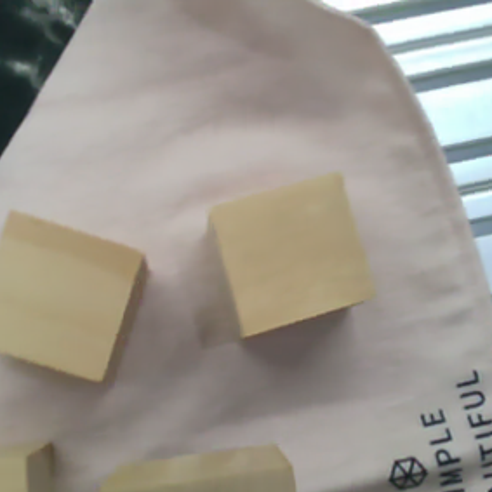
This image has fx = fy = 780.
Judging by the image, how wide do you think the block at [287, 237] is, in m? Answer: 0.059 metres
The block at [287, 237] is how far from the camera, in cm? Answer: 33.8 centimetres
